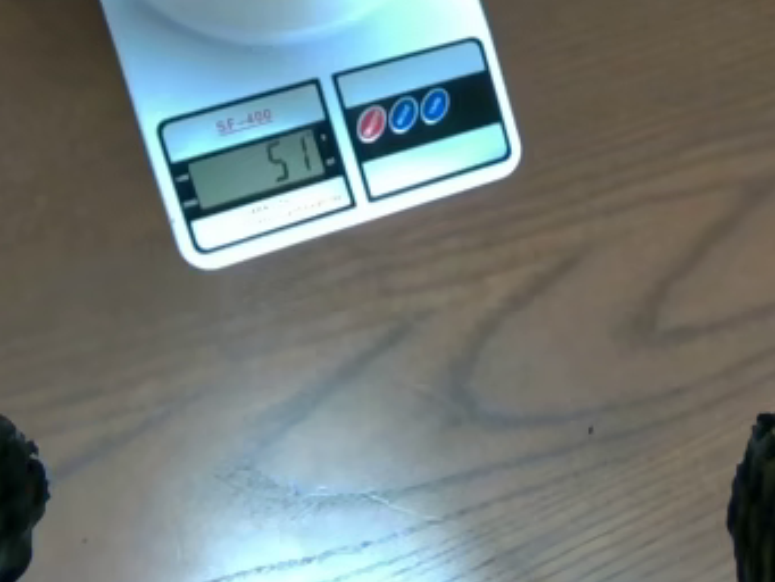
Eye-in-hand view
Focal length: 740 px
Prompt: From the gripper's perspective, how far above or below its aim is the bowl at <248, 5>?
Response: up by 23 mm

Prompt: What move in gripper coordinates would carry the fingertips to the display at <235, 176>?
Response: left by 64 mm; down by 46 mm; forward by 204 mm

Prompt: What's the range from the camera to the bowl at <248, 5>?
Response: 263 mm

